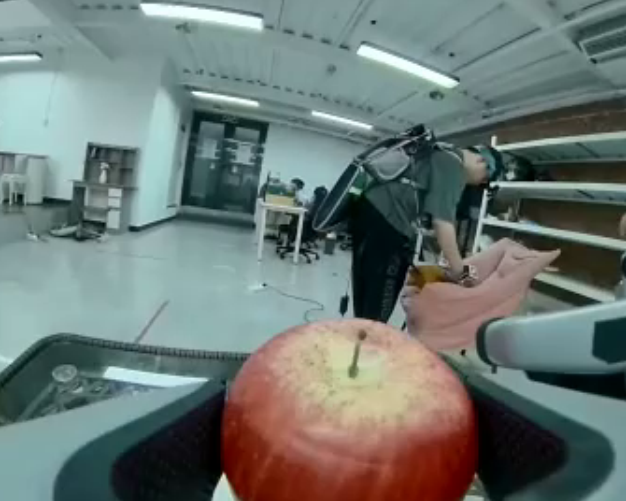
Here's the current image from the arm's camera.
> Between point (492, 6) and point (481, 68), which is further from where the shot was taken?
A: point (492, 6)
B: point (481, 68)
B: point (481, 68)
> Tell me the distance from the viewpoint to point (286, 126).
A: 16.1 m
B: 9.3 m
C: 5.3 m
C: 5.3 m
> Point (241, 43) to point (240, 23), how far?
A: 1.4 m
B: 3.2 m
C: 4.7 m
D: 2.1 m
A: 1.4 m
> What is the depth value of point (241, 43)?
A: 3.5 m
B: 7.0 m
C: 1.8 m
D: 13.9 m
A: 3.5 m
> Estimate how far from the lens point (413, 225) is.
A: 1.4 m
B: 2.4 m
A: 1.4 m
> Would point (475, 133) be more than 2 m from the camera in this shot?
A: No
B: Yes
B: Yes
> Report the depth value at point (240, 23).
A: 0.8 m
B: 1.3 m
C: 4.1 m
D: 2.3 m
D: 2.3 m
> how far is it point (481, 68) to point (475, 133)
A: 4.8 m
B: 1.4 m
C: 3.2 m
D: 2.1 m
B: 1.4 m
